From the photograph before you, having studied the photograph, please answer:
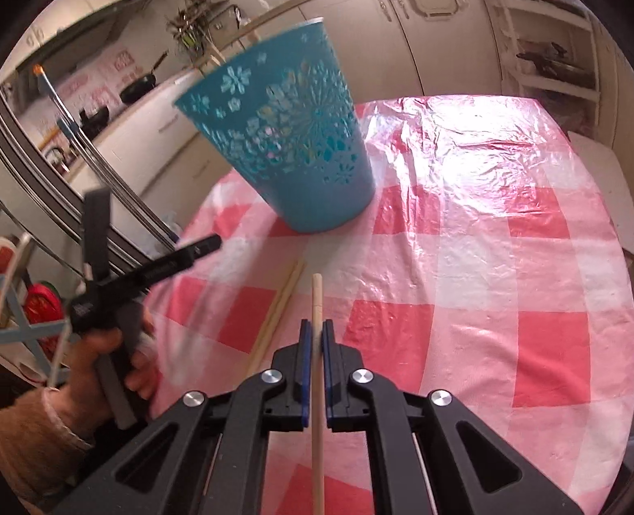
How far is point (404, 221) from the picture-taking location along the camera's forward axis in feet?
0.609

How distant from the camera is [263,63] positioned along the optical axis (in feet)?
0.333

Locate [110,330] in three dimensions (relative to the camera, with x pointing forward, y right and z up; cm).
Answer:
(13.8, -16.0, -5.5)

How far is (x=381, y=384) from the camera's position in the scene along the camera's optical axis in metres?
0.073

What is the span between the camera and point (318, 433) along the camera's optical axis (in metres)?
0.097

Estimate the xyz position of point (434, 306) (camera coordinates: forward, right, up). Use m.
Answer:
(0.136, 0.071, -0.029)

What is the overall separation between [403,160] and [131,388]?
0.335 meters

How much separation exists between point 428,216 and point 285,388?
0.160 metres

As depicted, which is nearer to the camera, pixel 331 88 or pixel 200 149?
pixel 331 88

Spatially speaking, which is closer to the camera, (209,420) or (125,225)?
(209,420)

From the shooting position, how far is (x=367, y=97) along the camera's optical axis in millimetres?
974

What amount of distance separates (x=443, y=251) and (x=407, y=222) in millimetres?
40

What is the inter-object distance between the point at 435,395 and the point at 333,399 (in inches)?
1.30

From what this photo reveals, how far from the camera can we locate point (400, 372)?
12.2cm

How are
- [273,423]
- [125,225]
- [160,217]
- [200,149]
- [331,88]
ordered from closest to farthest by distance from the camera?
[273,423], [331,88], [125,225], [160,217], [200,149]

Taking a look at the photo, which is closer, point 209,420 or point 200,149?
point 209,420

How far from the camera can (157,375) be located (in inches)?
7.68

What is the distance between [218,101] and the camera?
116 mm

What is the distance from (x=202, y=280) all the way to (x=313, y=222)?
141mm

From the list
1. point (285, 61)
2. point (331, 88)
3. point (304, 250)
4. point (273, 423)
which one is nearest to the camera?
point (273, 423)

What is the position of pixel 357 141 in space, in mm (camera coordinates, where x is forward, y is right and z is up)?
(174, 31, 88)

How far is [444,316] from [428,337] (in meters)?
0.016

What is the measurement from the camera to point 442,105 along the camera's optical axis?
26.6cm
